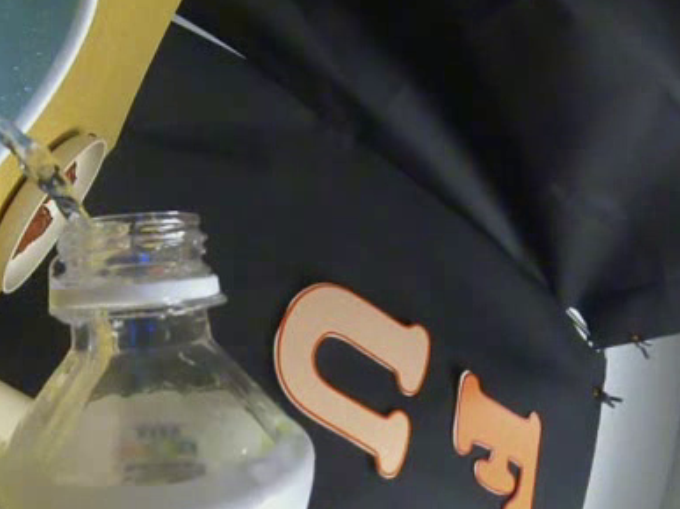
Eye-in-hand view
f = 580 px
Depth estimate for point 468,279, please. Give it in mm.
It's roughly 1235 mm from the lens.

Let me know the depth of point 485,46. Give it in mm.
Roughly 979 mm.

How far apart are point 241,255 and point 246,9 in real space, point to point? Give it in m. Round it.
Roughly 0.54 m in a straight line.

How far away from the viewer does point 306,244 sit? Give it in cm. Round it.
I'd say 97 cm.

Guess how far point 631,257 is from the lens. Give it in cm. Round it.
132 cm, roughly.

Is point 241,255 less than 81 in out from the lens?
Yes.

